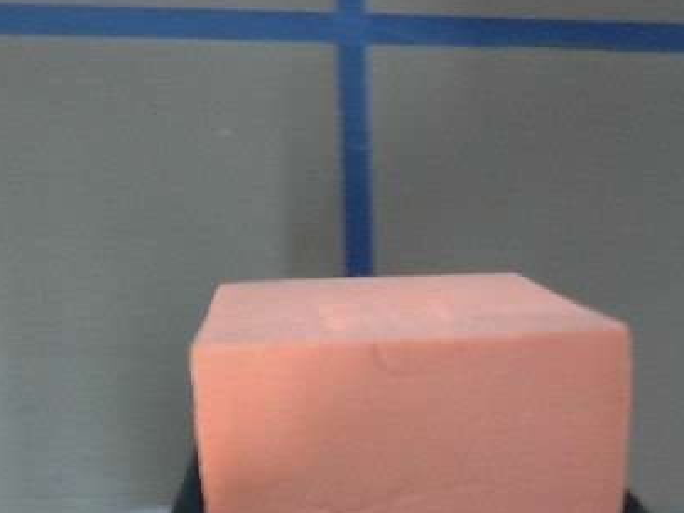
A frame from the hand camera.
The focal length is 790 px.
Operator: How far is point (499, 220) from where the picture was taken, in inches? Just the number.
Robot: 10.8
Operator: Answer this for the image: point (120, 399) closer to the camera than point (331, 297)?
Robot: No
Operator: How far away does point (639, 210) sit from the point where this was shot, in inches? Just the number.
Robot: 10.9
